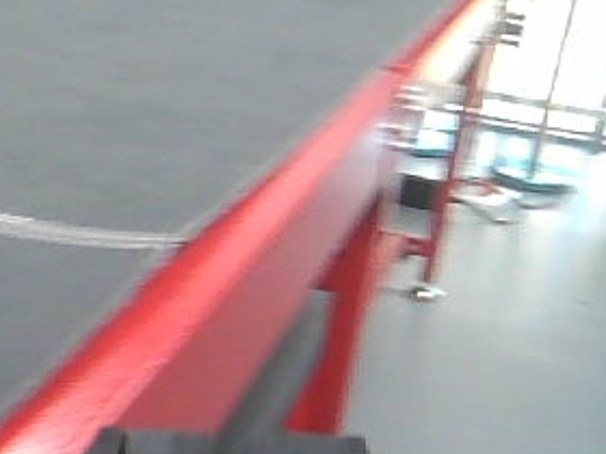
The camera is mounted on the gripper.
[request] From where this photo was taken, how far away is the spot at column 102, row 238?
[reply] About 0.569 metres
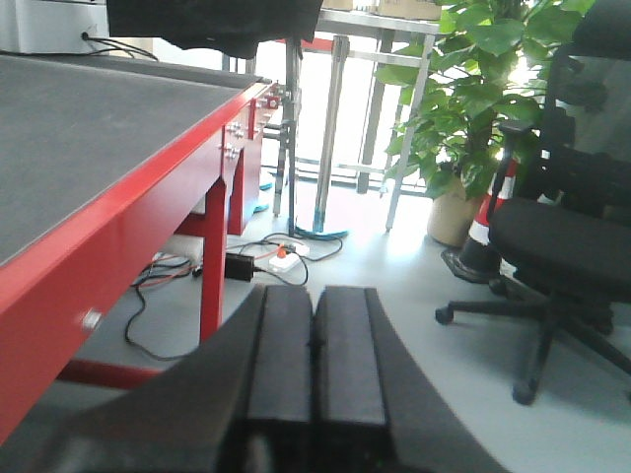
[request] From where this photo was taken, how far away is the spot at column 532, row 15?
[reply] About 1.862 metres
